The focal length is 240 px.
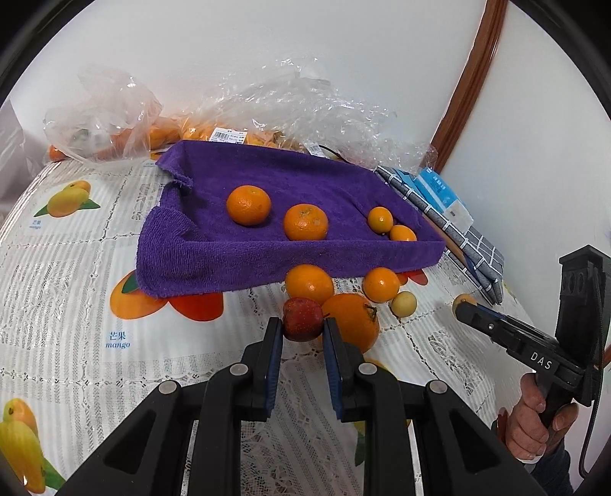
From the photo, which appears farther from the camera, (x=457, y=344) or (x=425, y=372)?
(x=457, y=344)

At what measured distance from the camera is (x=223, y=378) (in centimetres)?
7.1

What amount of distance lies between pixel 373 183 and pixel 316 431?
37.7 cm

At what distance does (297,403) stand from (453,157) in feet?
2.69

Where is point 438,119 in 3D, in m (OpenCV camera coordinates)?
(0.442, -0.471, 0.556)

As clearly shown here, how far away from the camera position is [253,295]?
166 millimetres

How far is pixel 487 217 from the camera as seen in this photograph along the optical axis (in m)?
0.54

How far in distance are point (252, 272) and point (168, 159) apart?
0.548 feet

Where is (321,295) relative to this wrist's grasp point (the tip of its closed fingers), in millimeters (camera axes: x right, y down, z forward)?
(14, -13, 29)

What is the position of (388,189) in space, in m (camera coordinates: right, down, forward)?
(0.148, -0.127, 0.364)

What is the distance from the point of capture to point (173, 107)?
0.31m

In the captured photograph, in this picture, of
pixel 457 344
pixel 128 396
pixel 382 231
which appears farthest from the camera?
pixel 382 231

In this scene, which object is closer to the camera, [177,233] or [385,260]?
[177,233]

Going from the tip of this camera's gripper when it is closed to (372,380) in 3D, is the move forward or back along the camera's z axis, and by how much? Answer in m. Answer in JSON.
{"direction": "back", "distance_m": 0.060}

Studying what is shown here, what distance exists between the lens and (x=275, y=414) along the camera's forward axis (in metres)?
0.11

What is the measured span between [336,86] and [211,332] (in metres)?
0.54

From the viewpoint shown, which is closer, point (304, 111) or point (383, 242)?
point (383, 242)

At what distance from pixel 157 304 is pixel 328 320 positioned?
4.24 inches

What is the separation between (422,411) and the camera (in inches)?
2.40

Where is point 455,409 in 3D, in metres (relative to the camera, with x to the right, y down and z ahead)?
(0.049, 0.046, 0.052)

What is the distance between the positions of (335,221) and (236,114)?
0.28 m

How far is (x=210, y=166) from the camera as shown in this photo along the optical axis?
0.26 metres

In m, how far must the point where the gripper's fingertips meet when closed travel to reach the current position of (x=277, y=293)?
0.05

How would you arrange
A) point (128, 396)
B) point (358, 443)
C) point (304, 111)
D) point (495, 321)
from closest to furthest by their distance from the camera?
1. point (128, 396)
2. point (358, 443)
3. point (495, 321)
4. point (304, 111)

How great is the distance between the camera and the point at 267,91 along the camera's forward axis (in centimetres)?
35.9

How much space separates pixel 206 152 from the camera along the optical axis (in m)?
0.26

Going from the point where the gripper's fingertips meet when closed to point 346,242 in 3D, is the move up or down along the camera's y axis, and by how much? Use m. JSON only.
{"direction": "up", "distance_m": 0.052}
